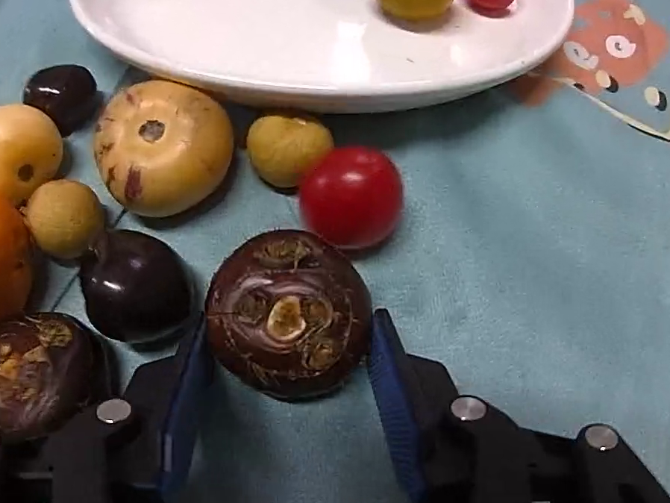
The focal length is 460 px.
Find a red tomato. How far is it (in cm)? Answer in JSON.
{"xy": [350, 197], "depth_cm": 12.2}
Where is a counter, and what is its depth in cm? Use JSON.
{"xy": [561, 242], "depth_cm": 13.5}
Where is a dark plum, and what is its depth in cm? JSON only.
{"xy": [136, 286], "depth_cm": 10.8}
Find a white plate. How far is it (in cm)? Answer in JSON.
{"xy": [300, 55], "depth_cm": 18.6}
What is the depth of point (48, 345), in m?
0.102
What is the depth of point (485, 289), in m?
0.129
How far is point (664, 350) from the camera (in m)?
0.110
